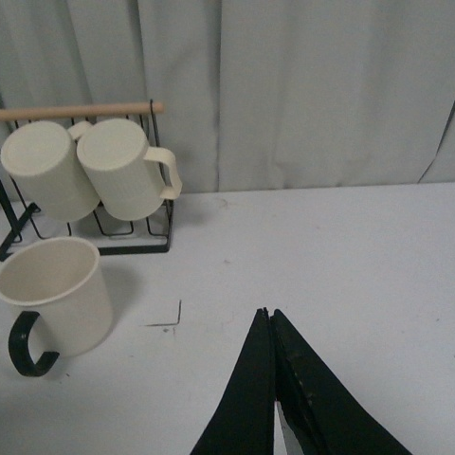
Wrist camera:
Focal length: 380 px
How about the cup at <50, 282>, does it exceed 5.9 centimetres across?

yes

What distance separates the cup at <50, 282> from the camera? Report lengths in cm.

39.9

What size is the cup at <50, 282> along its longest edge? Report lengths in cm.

11.6

